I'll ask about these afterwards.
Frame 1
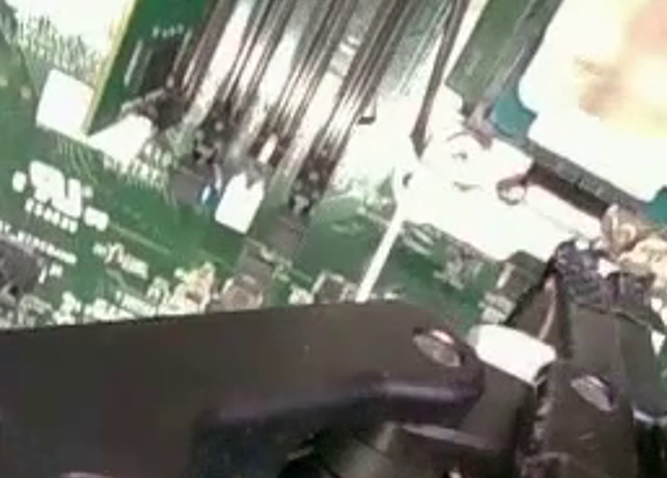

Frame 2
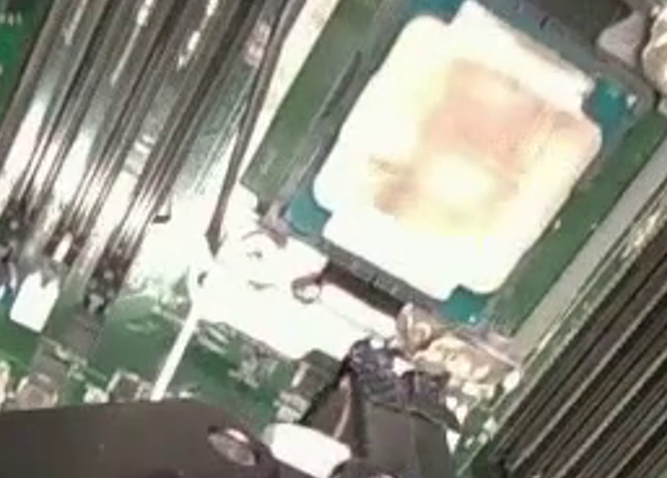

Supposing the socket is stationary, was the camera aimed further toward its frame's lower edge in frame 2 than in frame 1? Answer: No.
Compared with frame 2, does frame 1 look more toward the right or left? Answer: Left.
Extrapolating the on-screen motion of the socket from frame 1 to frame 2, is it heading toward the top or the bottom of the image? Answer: The bottom.
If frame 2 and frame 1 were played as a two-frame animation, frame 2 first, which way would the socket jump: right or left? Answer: Right.
